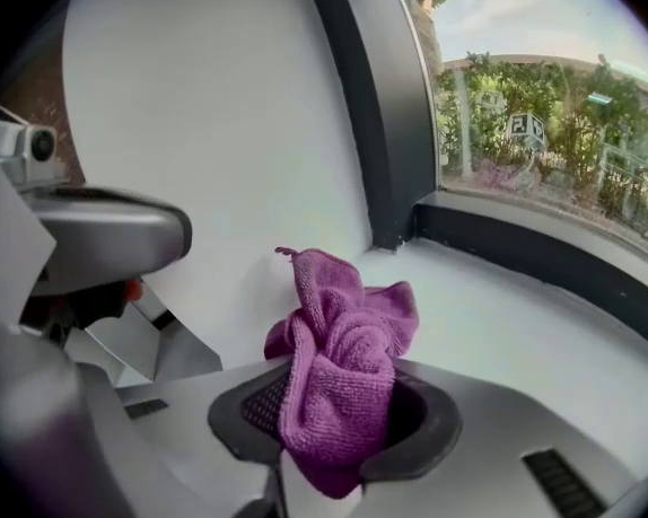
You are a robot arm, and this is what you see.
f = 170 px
Determine the additional camera distance of pixel 196,293 over pixel 297,324. No need to be exact. -> Pixel 196,293 is 39mm farther back.
I'd like the distance from the camera to pixel 394,228. No need to be exact. -> Approximately 193mm.
How far from the camera would you say pixel 369,213 is? No need to be exact. -> The camera is 212mm from pixel 369,213.
Quick one: depth of pixel 441,228? No need to be exact. -> Depth: 183mm.
I'm checking: pixel 482,260 further than 100mm from the camera? -> yes
Could you tell me how far apart pixel 196,293 and pixel 441,228 really are? No need to be exact. -> About 275mm, straight-line.
